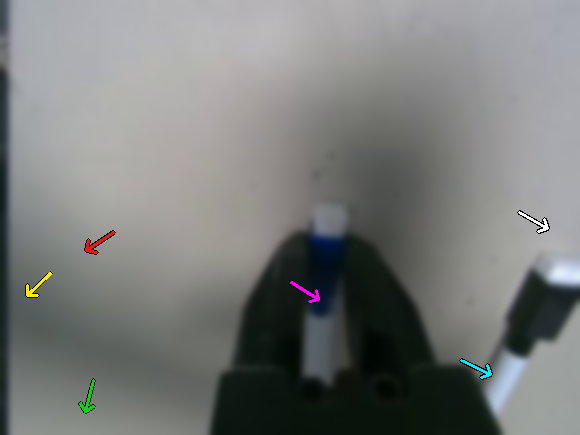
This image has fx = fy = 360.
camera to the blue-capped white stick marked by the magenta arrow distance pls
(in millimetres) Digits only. 126
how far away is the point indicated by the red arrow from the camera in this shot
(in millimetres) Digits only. 123
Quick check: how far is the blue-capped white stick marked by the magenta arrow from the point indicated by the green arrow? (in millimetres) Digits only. 121
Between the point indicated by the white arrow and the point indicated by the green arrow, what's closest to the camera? point indicated by the white arrow
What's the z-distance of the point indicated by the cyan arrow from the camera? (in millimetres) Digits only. 141
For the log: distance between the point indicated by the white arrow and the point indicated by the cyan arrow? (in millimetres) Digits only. 65
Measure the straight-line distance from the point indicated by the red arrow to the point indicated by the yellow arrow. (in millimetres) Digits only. 34
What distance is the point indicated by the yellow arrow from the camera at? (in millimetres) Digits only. 132
